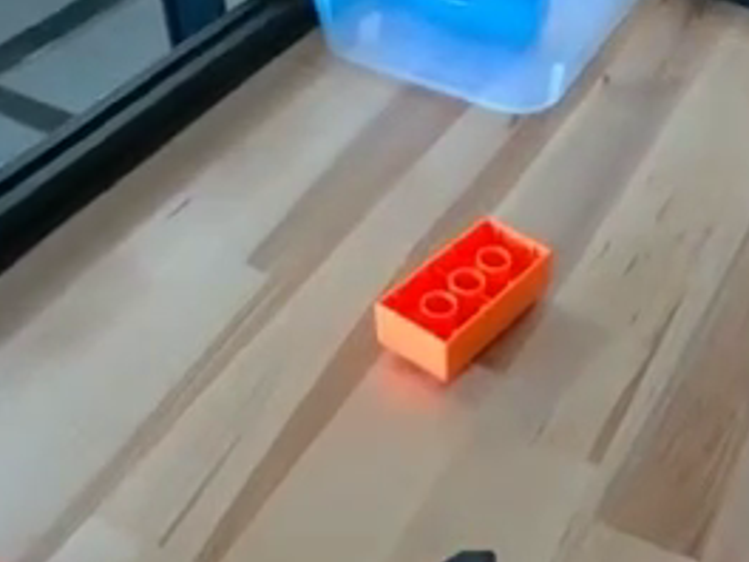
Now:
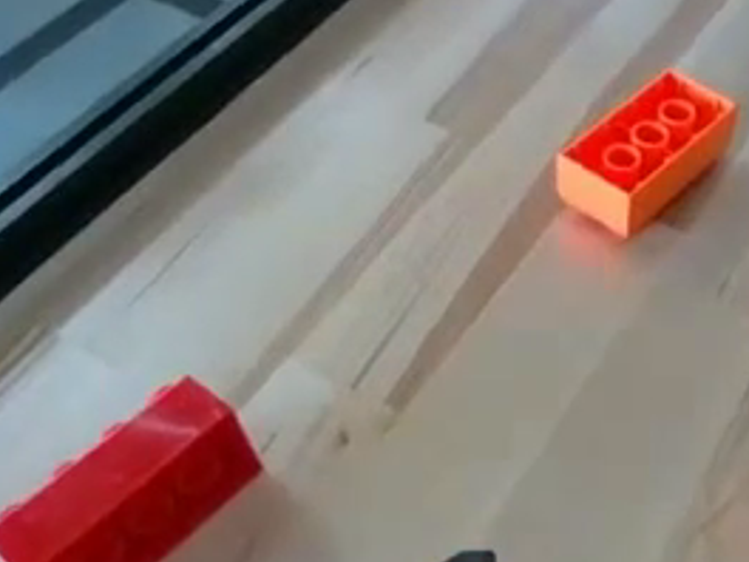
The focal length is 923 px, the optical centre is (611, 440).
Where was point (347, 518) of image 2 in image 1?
out of view
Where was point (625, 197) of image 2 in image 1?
[442, 344]
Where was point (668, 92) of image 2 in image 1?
[485, 239]
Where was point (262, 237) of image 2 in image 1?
[65, 388]
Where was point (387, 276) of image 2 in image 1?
[199, 427]
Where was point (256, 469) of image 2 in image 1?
out of view
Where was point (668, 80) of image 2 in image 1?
[485, 228]
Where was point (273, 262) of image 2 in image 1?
[77, 415]
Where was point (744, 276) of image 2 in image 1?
[562, 416]
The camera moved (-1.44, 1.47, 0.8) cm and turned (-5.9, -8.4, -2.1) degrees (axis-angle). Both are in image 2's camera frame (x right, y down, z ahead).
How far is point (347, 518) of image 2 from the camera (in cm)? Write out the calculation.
Same point in image 1: out of view, so can't triangulate
Depth by eye ~ 26.0 cm
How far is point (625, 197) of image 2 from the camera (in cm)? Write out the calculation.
Same point in image 1: (442, 344)
Lens distortion: small
Corrected for the turn = (442, 344) rotated by (5.9, 8.4, 2.1) degrees = (583, 245)
Parallax in y = 245 - 197 = 48 px
Pixels from centre = 245 - 440 = -195 px
Depth = (focal length * move down - pixels from centre * move ahead) / parallax = (923 * 1.47 - (-195) * 0.8) / 48 = (1356.81 - (-156)) / 48 = 1512.81 / 48 = 31.5 cm
